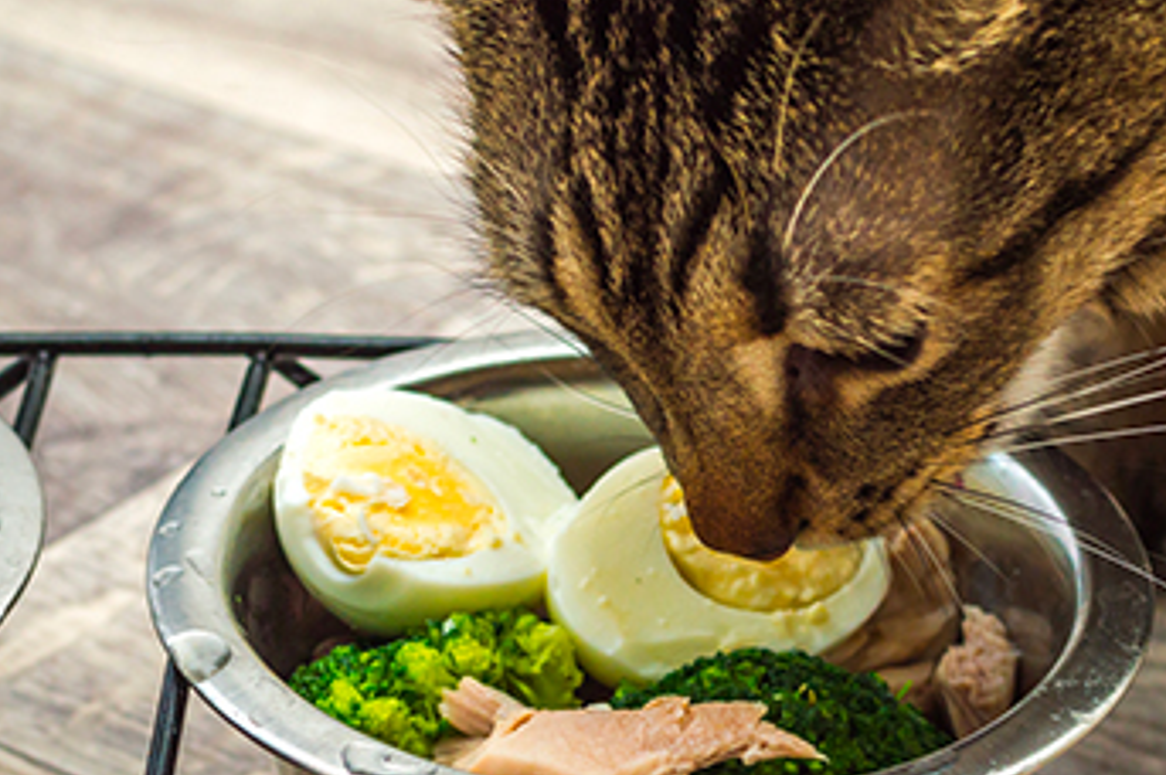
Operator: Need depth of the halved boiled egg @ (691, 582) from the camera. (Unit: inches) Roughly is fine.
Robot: Maybe 20 inches.
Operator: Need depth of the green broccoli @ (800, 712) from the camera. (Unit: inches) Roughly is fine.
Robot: Maybe 19 inches.
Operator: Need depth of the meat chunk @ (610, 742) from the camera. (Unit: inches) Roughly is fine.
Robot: Maybe 18 inches.
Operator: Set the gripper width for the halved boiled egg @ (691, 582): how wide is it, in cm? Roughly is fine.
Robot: It's about 4 centimetres across.
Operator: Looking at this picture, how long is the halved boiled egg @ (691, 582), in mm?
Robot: Maybe 54 millimetres.
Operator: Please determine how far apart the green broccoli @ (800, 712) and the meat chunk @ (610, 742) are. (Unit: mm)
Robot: Looks like 33 millimetres.
